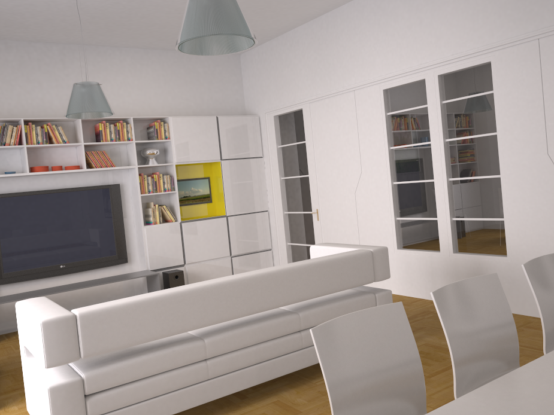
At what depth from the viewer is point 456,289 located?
7.91ft

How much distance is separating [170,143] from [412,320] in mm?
4069

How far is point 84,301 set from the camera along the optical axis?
271 inches

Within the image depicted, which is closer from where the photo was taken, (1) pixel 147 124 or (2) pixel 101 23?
(2) pixel 101 23

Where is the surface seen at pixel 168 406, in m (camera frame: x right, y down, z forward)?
(-0.65, 1.19, 3.18)

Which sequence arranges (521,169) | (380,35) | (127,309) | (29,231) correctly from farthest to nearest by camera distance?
1. (29,231)
2. (380,35)
3. (521,169)
4. (127,309)

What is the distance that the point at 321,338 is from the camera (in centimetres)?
192

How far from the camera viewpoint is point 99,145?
271 inches

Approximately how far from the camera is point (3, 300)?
5.81 m

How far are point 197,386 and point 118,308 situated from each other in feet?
2.39

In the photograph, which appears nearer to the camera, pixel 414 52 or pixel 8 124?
pixel 414 52

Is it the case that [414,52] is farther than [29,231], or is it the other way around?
[29,231]

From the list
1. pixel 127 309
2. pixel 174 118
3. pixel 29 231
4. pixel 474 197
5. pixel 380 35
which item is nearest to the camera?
pixel 127 309

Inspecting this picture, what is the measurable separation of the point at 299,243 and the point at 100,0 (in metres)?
4.51

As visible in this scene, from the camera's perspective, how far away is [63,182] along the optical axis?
22.2 ft

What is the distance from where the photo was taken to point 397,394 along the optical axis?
2.06 meters

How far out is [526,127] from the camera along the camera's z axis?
473 cm

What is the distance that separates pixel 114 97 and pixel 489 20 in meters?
4.81

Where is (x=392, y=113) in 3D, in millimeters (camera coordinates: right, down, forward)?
(1311, -1064, 6018)

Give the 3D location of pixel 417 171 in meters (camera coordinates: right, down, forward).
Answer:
(1.54, -0.39, 5.83)

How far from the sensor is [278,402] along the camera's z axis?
3541 millimetres

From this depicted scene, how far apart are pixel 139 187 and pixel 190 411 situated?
4.08 meters

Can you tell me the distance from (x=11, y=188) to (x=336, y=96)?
4.15 meters
